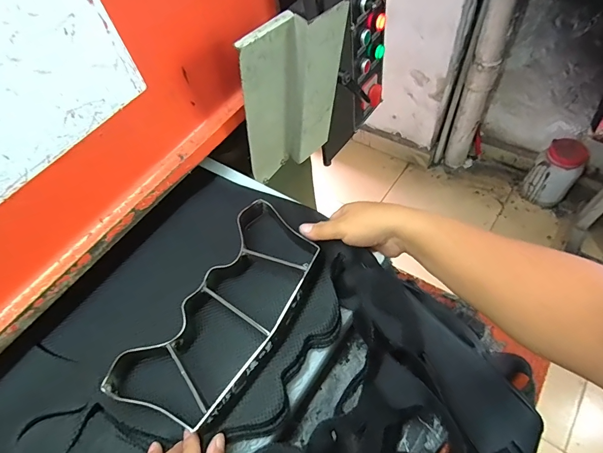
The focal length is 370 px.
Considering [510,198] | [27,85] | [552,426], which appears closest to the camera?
[27,85]

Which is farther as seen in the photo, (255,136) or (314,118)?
(314,118)

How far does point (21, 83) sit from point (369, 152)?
6.101ft

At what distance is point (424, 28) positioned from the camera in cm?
137.5

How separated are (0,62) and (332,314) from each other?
1.332ft

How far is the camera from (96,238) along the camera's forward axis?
0.462 metres

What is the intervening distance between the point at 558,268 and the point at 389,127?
162.2 cm

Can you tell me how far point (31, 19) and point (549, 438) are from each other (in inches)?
65.03

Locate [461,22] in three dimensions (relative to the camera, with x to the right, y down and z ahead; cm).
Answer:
(56.7, -72.1, 129.7)

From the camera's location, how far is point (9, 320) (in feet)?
1.363

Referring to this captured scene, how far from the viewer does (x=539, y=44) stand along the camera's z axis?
4.500ft

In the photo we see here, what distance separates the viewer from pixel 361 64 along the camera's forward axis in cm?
73.4

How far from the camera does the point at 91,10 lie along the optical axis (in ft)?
1.192

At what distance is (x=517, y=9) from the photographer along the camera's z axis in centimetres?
121.3

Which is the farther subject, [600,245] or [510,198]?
[510,198]

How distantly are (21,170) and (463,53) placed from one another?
4.942ft

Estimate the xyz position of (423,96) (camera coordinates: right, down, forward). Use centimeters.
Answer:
(53.0, -56.5, 158.9)

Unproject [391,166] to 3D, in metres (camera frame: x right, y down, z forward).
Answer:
(0.458, -0.303, 1.862)

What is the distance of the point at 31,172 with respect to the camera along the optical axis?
385mm

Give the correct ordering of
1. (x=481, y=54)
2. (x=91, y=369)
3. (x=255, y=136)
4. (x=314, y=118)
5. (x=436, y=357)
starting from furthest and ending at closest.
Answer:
(x=481, y=54) → (x=314, y=118) → (x=255, y=136) → (x=91, y=369) → (x=436, y=357)

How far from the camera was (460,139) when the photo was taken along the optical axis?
5.742 ft

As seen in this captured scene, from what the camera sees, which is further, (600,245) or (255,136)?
(600,245)

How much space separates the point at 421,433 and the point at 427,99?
4.853 feet
